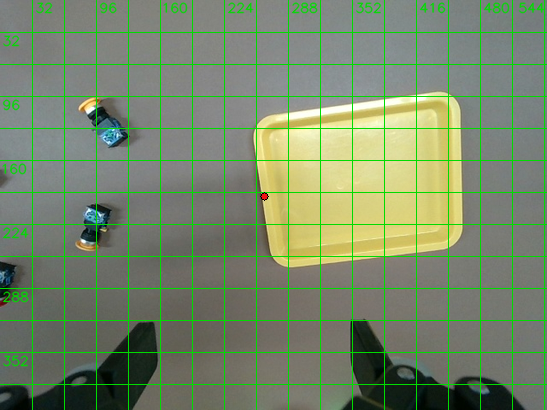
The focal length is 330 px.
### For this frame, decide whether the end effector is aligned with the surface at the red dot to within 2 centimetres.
No

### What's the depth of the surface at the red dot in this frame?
Measured from the camera, the surface at the red dot is 56.3 centimetres away.

